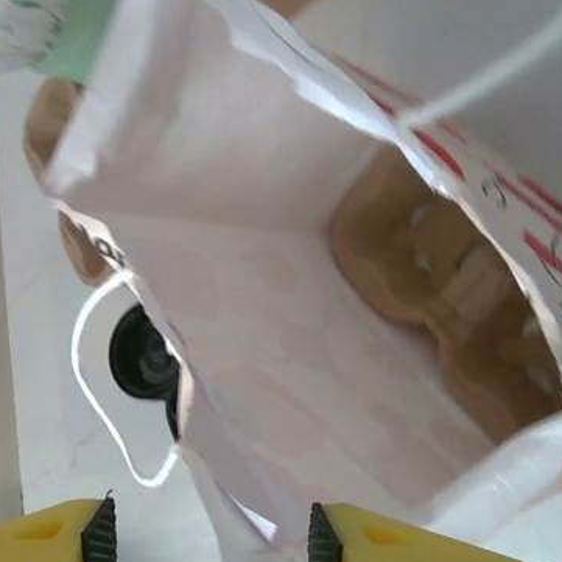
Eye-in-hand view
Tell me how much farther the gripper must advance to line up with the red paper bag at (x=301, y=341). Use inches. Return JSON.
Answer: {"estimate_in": 8.7}
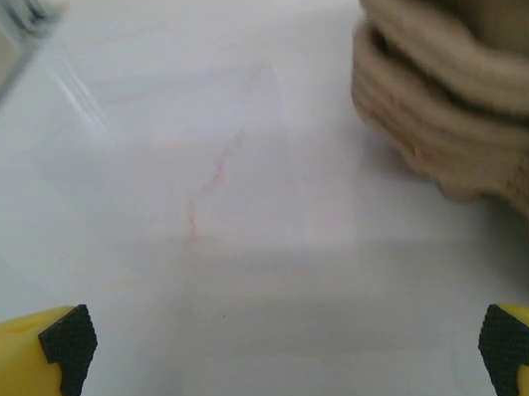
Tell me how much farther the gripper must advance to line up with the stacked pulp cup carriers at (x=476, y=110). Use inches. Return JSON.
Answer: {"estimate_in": 2.4}
